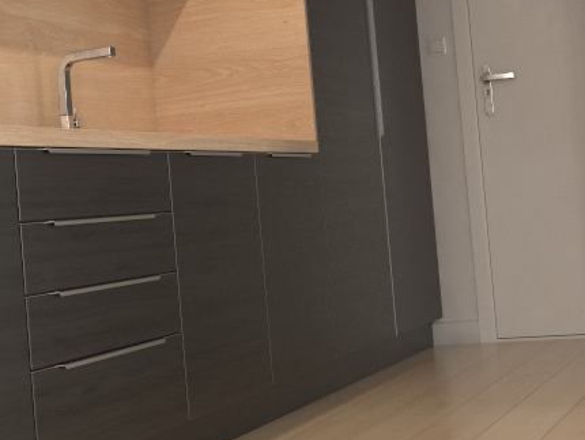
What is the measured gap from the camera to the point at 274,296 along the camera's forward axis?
11.9ft

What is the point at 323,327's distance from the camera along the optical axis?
13.0 ft

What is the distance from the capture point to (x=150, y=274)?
3013mm

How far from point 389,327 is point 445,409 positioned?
3.18ft

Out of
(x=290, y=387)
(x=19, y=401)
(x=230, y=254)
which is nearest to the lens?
(x=19, y=401)

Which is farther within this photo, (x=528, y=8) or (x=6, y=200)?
(x=528, y=8)

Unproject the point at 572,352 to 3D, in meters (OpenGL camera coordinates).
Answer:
(1.06, -0.50, -4.51)

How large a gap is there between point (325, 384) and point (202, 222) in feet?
3.38

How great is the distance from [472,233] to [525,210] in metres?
0.25

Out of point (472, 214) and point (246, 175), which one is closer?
point (246, 175)

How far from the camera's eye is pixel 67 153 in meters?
2.73

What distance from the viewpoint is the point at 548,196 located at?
4929 millimetres

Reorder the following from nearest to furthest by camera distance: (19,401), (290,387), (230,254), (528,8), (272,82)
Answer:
(19,401)
(230,254)
(290,387)
(272,82)
(528,8)

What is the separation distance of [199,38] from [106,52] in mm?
702

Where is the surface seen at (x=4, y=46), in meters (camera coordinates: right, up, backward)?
(-0.82, 0.50, -3.52)

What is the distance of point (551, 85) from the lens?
4904 millimetres

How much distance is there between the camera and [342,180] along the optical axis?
4201 mm

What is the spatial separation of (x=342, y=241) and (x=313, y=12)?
787 mm

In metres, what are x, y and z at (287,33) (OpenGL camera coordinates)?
(-0.02, 0.63, -4.04)

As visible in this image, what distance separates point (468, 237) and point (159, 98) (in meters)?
1.55

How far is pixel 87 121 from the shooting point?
12.7 feet

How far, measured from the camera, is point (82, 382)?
8.94 feet
